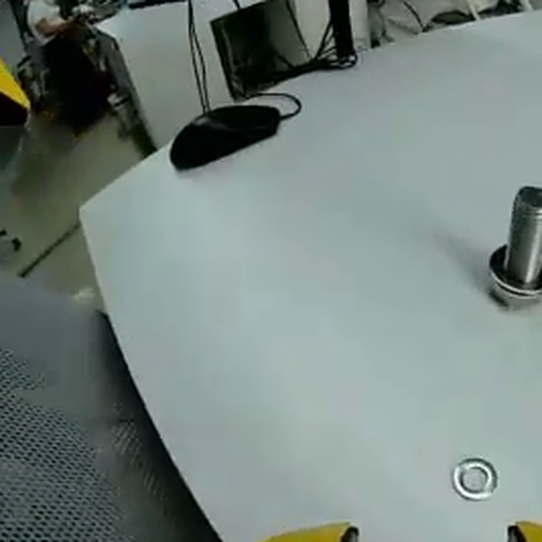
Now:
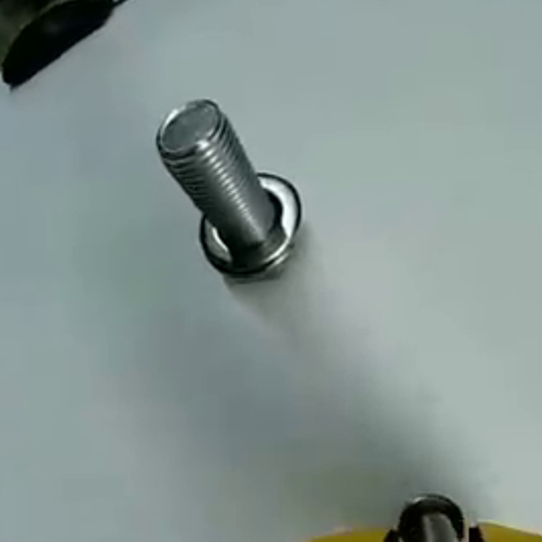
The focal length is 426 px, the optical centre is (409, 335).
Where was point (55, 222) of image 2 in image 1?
[315, 273]
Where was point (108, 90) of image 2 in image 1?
[324, 183]
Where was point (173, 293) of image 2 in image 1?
[471, 316]
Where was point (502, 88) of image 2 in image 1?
out of view
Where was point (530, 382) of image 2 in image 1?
out of view
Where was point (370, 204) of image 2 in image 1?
out of view
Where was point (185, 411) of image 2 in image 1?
[505, 388]
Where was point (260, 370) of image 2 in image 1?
out of view
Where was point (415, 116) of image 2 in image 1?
out of view
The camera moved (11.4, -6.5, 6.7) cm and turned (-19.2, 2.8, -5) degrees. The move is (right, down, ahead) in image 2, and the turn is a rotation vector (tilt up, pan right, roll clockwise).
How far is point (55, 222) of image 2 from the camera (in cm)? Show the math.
Same point in image 1: (315, 273)
Lens distortion: too large to triangulate
Depth by eye ≈ 15.0 cm
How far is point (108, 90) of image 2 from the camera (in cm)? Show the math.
Same point in image 1: (324, 183)
Lens distortion: too large to triangulate
Depth by eye ≈ 17.1 cm
